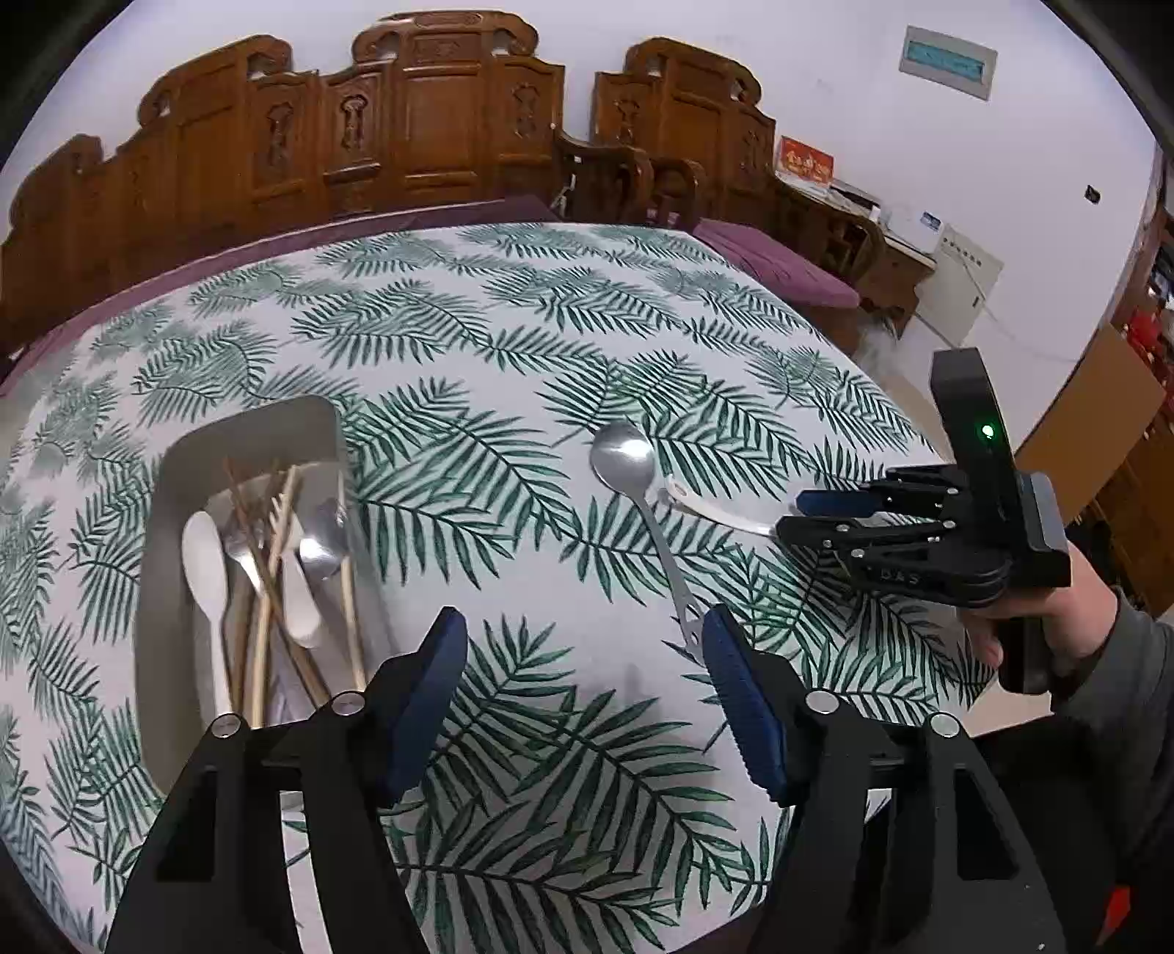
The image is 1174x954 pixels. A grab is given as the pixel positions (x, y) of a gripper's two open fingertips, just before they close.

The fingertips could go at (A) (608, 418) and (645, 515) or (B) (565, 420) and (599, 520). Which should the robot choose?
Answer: A

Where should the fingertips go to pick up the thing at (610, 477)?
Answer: [[591, 420], [661, 510]]

